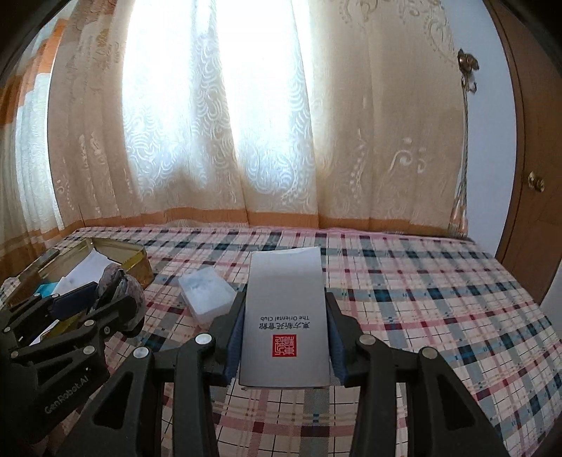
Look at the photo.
Seen from the camera, the spot at (145,275) lies at a depth of 26 centimetres.
The white box located at (284,316) has a depth from the camera of 10 centimetres.
Depth comparison of the spot at (254,371) and the spot at (406,294): the farther is the spot at (406,294).
Relative to the camera, the spot at (186,352) sits at a depth of 7 centimetres.
